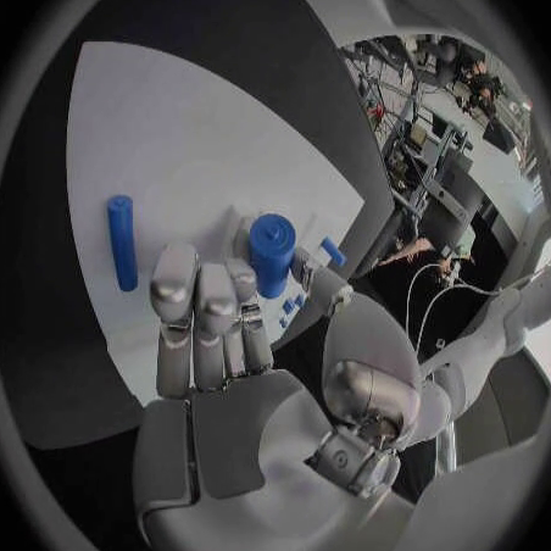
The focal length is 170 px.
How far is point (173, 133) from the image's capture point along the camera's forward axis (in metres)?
0.068

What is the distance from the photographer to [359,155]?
182 millimetres

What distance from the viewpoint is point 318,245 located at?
0.830 ft

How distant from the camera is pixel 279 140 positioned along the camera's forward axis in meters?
0.111

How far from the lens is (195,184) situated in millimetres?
96

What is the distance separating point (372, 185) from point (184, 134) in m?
0.317

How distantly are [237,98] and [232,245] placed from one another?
9.8cm

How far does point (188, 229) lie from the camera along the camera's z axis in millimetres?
112

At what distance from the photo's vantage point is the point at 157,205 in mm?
86

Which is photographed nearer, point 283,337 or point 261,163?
point 261,163

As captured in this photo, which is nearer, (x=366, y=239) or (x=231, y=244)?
(x=231, y=244)

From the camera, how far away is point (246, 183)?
119 millimetres

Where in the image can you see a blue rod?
[122,241]

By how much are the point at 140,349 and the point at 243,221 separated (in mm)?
169

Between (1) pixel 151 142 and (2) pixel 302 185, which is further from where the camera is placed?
(2) pixel 302 185

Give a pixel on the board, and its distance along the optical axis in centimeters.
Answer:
[206,132], 7.9 centimeters

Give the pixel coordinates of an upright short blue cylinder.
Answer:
[270, 252]

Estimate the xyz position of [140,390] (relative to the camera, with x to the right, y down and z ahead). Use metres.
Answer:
(-0.222, 0.152, 0.188)

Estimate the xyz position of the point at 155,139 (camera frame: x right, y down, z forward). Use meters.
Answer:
(-0.066, -0.060, 0.063)

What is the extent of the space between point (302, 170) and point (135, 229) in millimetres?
145
